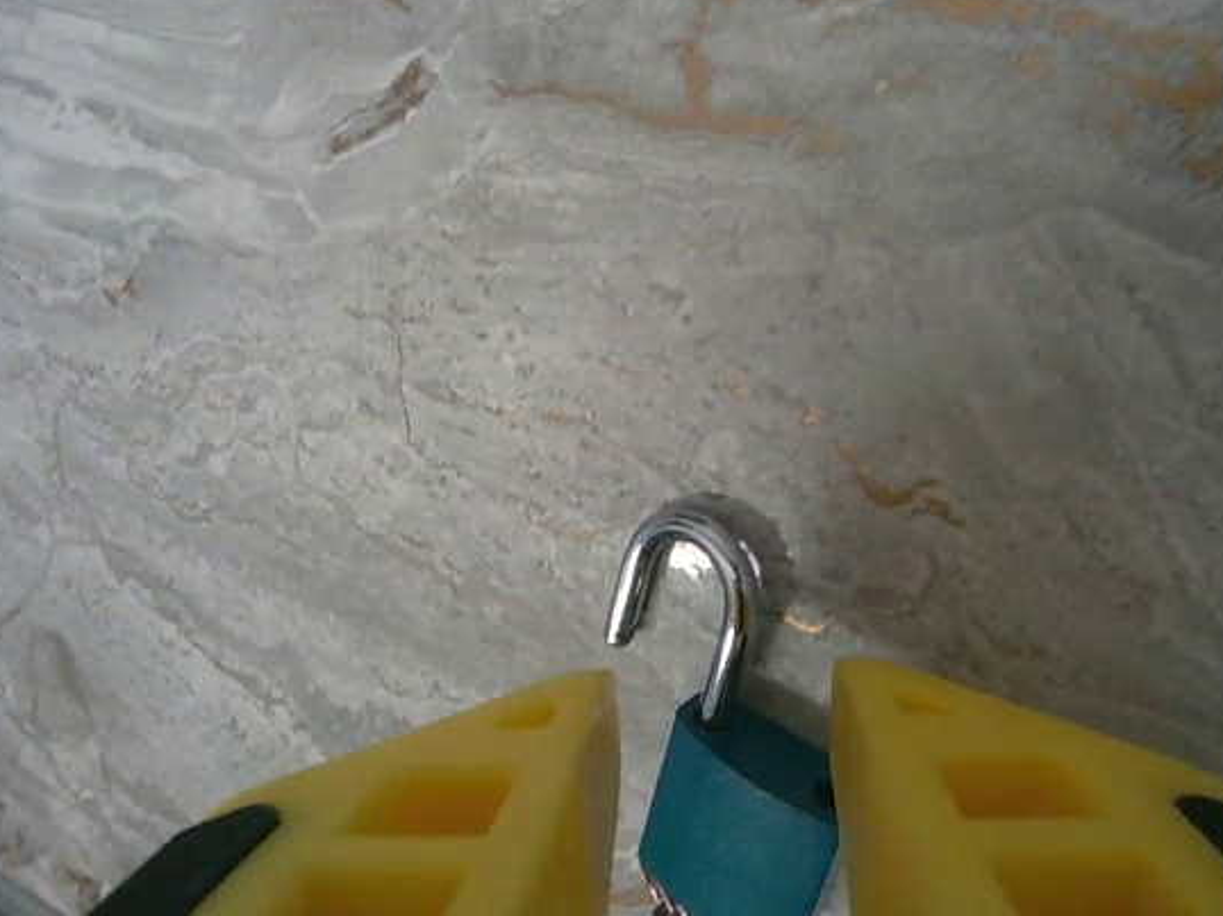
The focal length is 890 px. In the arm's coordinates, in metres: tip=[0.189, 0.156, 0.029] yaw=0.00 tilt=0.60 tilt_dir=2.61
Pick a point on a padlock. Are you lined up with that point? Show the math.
Padlock: at (737, 826)
Going straight down, the gripper lands at: (798, 639)
Error right in the picture ≈ -0.003 m
Error up in the picture ≈ -0.019 m
Picture right, in the arm's axes = (cos(yaw), sin(yaw)) = (cos(0.00), sin(0.00)) = (1.000, 0.000)
Picture up, in the arm's axes = (-sin(yaw), cos(yaw)) = (0.000, 1.000)
Move = error right × picture right + error up × picture up = -0.003 × (1.000, 0.000) + (-0.019) × (0.000, 1.000) = (-0.003, -0.019) m
Goal = tip + move = (0.189, 0.156) + (-0.003, -0.019) = (0.186, 0.137) m
Distance to move = √((-0.003)² + (-0.019)²) = 0.019 m
Lined up (within 0.02 m)? 0.019 < 0.02, so yes
